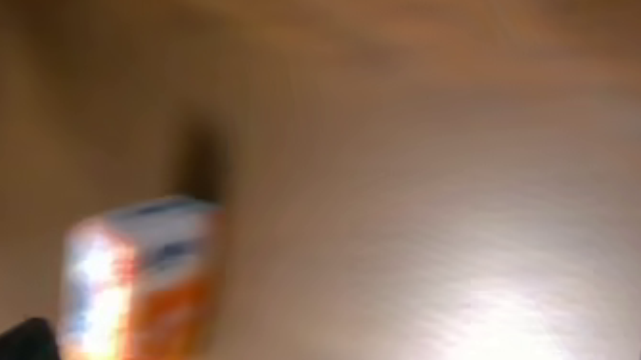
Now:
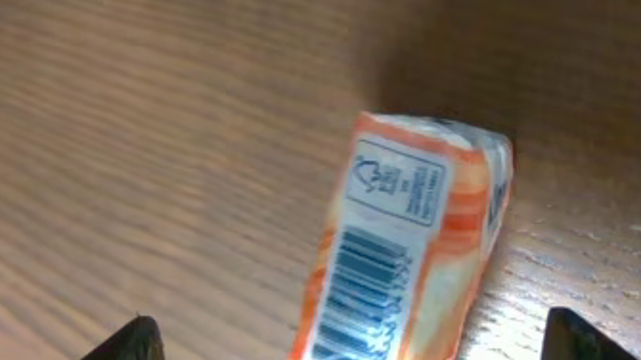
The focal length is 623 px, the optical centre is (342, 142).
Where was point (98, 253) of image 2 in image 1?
[38, 269]
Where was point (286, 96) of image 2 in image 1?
[120, 186]
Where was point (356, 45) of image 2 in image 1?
[150, 159]
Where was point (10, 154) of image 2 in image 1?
out of view
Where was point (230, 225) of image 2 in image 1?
hidden
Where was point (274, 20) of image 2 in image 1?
[112, 140]
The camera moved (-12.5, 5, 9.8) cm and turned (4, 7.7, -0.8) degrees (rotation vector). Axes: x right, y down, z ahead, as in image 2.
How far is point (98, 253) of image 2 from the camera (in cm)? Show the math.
Match in image 1: (38, 269)
Lens distortion: small
Corrected for the turn = (38, 269) rotated by (-4, -7.7, 0.8) degrees = (-83, 322)
Parallax in x = -83 - 98 = -181 px
Pixels from centre = -83 - 342 = -425 px
Depth = (focal length * move right - pixels from centre * move ahead) / parallax = (623 * (-12.5) - (-425) * 9.8) / (-181) = (-7787.5 - (-4165)) / (-181) = -3622.5 / (-181) = 20.0 cm
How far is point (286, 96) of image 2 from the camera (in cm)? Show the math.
Match in image 1: (120, 186)
Lens distortion: small
Corrected for the turn = (120, 186) rotated by (-4, -7.7, 0.8) degrees = (17, 230)
Parallax in x = 17 - 286 = -269 px
Pixels from centre = 17 - 342 = -325 px
Depth = (focal length * move right - pixels from centre * move ahead) / parallax = (623 * (-12.5) - (-325) * 9.8) / (-269) = (-7787.5 - (-3185)) / (-269) = -4602.5 / (-269) = 17.1 cm
